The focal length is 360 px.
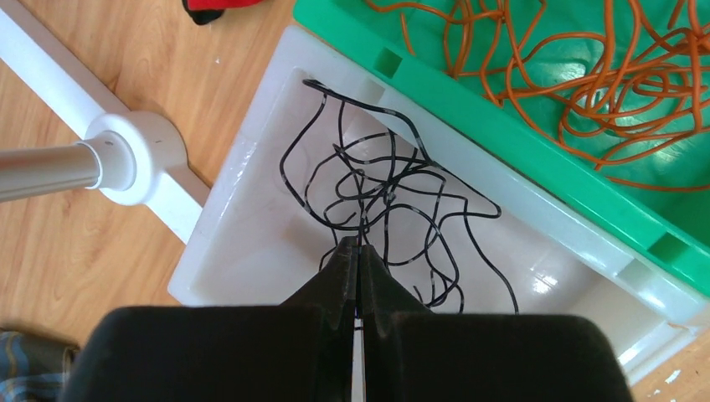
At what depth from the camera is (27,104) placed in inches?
10.56

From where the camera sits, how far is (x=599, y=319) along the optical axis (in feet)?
0.492

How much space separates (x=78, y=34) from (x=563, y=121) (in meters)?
0.298

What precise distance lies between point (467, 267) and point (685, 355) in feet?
0.347

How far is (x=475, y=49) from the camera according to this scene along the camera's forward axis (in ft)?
0.531

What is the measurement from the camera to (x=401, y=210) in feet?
0.626

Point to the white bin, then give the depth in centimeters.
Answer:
[252,227], 15.6 centimeters

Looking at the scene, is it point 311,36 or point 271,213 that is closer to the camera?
point 311,36

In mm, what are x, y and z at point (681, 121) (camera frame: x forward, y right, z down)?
(144, 128, -34)

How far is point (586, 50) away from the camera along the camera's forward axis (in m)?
0.149

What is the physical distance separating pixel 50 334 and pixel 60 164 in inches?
9.28

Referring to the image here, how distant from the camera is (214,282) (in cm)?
15.2

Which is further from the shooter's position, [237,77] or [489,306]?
[237,77]

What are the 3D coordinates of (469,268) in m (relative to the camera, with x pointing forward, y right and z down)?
(0.186, 0.056, 0.033)

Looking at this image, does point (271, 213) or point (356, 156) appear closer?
point (271, 213)

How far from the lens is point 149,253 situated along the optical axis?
0.262 m

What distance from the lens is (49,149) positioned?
178mm
